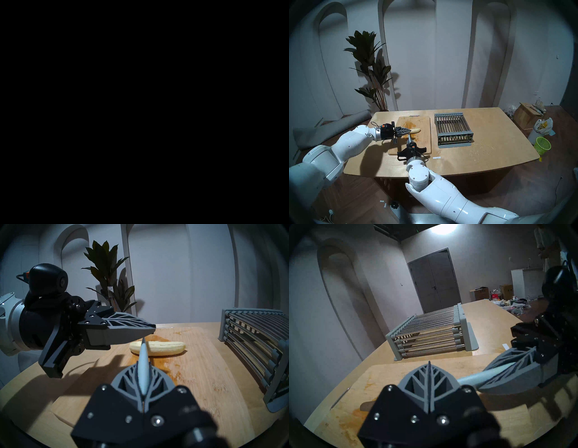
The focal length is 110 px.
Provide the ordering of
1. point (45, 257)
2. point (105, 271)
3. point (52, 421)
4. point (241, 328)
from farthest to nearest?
point (45, 257) > point (105, 271) > point (241, 328) > point (52, 421)

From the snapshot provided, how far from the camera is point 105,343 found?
0.439 feet

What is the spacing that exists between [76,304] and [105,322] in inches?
1.86

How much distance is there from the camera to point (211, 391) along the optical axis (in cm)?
13.2

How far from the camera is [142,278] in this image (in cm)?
148.9

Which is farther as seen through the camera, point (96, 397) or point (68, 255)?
point (68, 255)

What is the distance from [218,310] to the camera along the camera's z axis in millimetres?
1241

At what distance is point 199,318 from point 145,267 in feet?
3.248

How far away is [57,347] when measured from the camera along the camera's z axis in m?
0.100

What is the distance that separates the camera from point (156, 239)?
49.60 inches

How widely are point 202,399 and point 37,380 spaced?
1.079 feet

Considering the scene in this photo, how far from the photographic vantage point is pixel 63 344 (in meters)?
0.106

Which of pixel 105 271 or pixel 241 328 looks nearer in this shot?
pixel 241 328

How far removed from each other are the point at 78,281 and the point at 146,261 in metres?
1.169

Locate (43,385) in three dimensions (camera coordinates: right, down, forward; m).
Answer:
(-0.212, 0.105, 0.193)

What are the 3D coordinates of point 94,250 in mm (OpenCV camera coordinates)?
(-496, -878, 984)

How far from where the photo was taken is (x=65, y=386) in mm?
191

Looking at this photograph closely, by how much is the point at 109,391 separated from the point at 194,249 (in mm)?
1535

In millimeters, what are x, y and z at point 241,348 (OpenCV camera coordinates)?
(235, 29, 232)

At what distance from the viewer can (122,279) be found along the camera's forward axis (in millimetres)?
1362

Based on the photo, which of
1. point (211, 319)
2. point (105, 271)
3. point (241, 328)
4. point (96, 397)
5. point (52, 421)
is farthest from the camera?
point (211, 319)

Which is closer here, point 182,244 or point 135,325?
point 135,325

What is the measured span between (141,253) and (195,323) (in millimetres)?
1424
